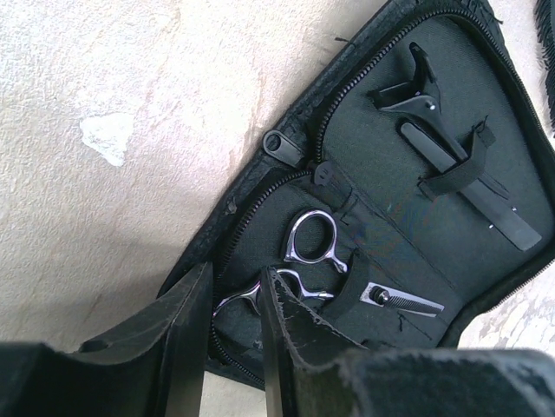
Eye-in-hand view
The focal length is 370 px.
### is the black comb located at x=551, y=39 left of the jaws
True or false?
false

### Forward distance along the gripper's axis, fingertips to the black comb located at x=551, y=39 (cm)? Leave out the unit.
16.4

